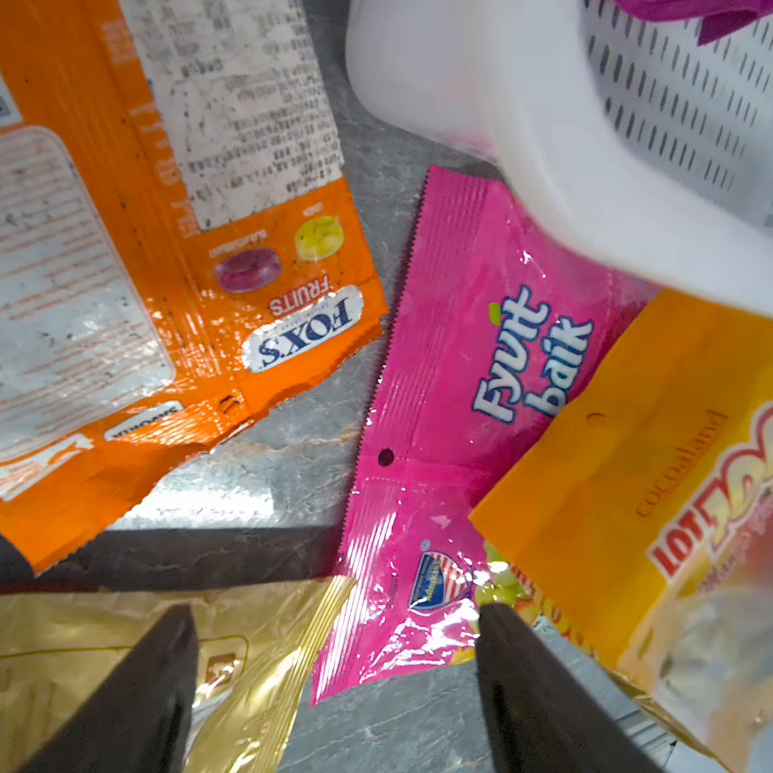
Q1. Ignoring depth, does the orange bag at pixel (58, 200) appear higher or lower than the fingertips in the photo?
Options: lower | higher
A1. higher

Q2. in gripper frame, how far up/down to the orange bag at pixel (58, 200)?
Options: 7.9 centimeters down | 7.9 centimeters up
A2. 7.9 centimeters up

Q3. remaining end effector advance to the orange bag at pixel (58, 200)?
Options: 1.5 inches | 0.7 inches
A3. 1.5 inches

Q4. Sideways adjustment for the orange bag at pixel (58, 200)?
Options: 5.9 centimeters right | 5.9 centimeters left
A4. 5.9 centimeters left

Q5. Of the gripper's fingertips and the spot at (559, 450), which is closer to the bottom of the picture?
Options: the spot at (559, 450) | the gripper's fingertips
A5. the gripper's fingertips

